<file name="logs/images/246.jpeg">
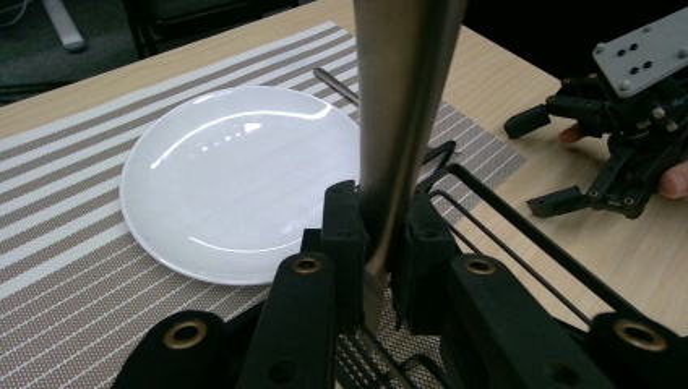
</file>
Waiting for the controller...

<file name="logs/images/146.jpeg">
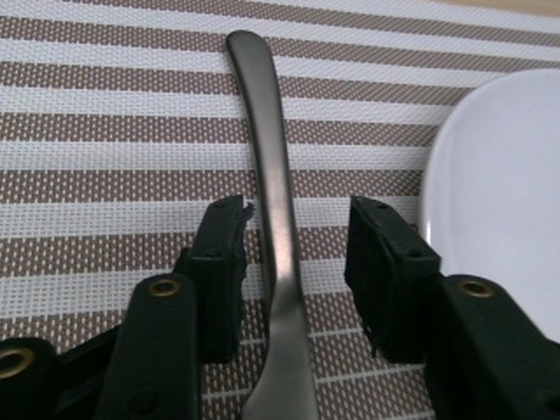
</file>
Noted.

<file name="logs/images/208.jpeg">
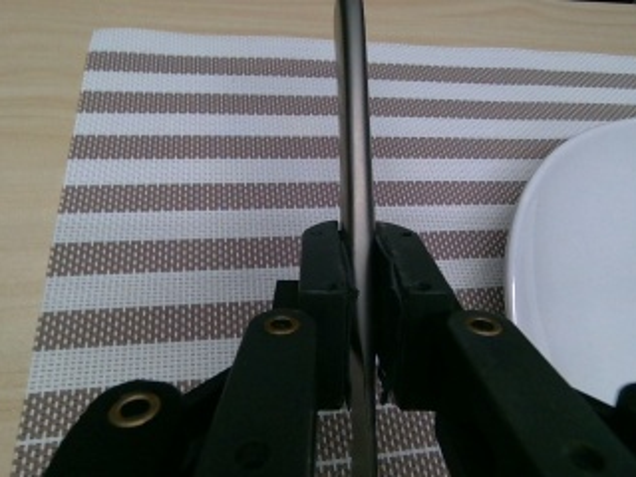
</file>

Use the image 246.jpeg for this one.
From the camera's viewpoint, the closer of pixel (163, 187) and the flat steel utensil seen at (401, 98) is the flat steel utensil seen at (401, 98).
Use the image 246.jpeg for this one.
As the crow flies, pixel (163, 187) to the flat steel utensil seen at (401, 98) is 10.6 inches.
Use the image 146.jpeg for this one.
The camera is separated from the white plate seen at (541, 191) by 6.0 inches.
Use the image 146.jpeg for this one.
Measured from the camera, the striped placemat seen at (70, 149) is 4.8 inches away.
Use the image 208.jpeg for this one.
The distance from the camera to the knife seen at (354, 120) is 3.8 inches.
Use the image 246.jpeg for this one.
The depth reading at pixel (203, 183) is 11.3 inches.
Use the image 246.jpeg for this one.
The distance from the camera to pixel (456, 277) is 2.8 inches.
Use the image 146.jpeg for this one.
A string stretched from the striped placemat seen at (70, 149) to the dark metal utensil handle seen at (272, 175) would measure 2.6 inches.
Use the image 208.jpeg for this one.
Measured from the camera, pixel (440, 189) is 6.6 inches away.
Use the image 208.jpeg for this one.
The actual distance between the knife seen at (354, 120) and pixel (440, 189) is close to 3.2 inches.
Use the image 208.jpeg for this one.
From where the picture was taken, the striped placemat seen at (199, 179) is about 6.1 inches away.
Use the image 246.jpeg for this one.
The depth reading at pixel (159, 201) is 10.6 inches.
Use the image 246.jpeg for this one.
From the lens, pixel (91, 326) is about 8.7 inches away.
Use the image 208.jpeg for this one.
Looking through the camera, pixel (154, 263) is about 5.4 inches away.
